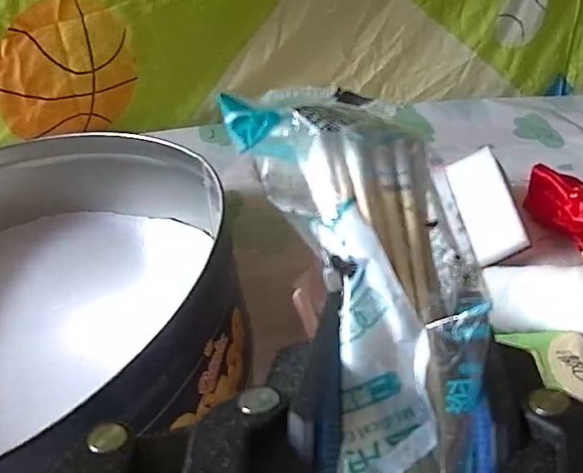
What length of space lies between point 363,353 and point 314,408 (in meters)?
0.017

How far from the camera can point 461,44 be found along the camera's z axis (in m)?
0.465

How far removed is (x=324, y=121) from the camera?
101mm

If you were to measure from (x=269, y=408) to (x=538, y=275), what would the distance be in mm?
164

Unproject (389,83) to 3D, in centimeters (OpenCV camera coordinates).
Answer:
(9.6, -15.5, 48.5)

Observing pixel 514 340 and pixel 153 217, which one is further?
pixel 153 217

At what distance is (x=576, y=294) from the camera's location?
7.17 inches

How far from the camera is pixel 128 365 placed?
14.1 centimetres

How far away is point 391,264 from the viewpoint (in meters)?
0.095

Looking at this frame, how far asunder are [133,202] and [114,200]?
1.7cm

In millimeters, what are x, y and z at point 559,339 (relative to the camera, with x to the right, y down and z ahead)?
(108, 45, 183)

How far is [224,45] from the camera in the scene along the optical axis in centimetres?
43.2

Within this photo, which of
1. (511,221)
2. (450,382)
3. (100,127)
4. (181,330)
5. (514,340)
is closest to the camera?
(450,382)

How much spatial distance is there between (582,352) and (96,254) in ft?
0.908

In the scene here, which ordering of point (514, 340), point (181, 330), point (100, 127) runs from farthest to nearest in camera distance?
point (100, 127)
point (514, 340)
point (181, 330)

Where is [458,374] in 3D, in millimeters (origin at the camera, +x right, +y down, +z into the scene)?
(30, 27, 89)

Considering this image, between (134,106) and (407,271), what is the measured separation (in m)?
0.415

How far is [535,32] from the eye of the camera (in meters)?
0.459

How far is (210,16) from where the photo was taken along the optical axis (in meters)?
0.408

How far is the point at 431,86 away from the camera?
48.9 cm

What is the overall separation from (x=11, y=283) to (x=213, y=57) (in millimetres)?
269
